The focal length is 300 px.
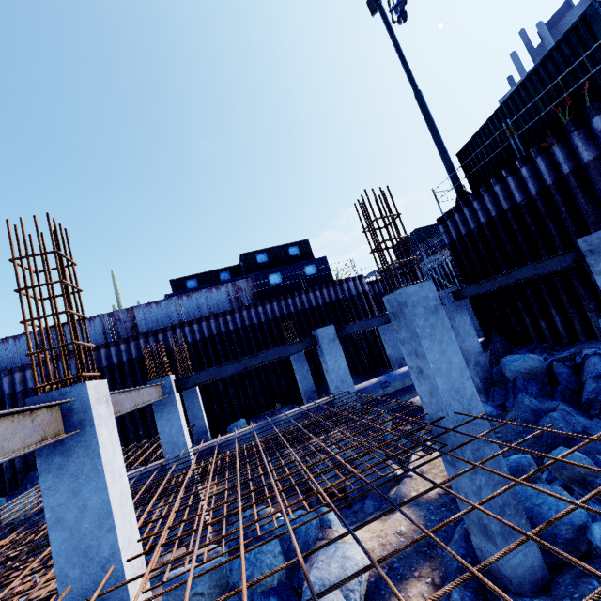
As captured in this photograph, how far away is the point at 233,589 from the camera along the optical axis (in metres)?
5.75

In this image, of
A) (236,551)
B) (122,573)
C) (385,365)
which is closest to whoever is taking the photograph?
(122,573)

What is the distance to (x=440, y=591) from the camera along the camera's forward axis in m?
1.79

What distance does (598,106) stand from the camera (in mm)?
7586

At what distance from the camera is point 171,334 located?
1761cm

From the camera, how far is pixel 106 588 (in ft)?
10.3

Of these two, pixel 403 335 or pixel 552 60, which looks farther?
pixel 552 60

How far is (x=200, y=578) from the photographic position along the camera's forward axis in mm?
5535

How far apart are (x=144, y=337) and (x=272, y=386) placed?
314 inches

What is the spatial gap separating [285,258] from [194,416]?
15684mm

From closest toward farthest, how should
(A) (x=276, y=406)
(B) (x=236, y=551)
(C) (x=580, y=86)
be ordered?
(B) (x=236, y=551)
(C) (x=580, y=86)
(A) (x=276, y=406)

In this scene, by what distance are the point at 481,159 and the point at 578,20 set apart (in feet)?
15.4

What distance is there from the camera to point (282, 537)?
21.1ft

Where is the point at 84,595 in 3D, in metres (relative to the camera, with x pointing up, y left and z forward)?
(-3.05, 2.22, 3.10)

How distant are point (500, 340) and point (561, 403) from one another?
4.38 meters

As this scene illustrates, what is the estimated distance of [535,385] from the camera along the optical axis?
882cm

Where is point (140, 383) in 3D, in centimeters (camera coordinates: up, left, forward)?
(-460, 887, 1664)

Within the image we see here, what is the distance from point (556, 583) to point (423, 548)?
2299 mm

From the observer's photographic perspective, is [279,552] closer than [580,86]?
Yes

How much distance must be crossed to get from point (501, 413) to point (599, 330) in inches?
146

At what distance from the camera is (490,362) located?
40.1 ft

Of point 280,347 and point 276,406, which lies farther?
point 276,406

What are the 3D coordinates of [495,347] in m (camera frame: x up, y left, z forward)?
(-1.88, -7.74, 11.93)
